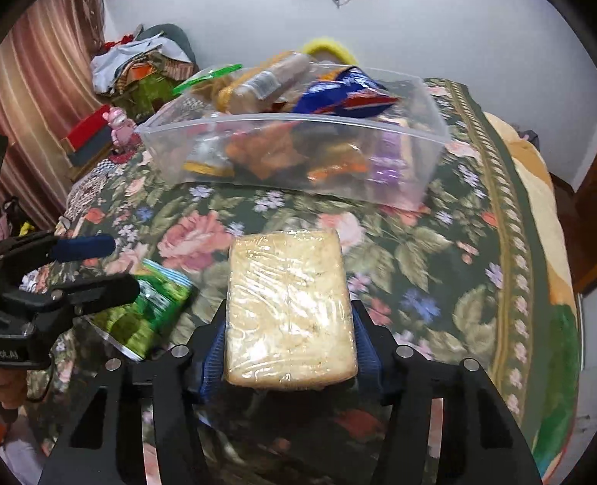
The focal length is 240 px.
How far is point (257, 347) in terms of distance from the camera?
0.086 metres

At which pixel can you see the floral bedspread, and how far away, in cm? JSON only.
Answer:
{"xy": [412, 269], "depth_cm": 14.0}

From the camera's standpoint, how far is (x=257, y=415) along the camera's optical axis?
9.5 cm

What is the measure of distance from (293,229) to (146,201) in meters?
0.181

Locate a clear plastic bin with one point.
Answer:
(297, 119)

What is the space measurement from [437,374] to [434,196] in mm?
160

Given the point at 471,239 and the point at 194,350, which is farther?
the point at 471,239

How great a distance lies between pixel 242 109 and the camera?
163 millimetres

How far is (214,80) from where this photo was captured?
0.182 metres

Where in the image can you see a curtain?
(36,89)

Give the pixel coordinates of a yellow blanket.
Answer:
(534, 194)

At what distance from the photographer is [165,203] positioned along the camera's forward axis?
0.699ft

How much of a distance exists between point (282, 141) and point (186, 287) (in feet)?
0.382

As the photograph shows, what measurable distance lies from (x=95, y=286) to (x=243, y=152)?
0.139 meters

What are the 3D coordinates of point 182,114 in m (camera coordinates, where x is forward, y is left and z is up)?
(0.208, 0.123, 0.140)

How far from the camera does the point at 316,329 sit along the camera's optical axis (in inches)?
3.54

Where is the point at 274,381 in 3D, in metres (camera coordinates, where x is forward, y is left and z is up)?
(0.078, 0.009, -0.053)

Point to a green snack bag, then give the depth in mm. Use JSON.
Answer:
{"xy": [151, 313], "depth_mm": 117}

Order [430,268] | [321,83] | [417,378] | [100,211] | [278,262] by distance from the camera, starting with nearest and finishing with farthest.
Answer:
[417,378], [278,262], [430,268], [321,83], [100,211]

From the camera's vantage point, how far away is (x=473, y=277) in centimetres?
13.1

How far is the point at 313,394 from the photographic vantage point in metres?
0.104

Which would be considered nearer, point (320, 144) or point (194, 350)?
point (194, 350)
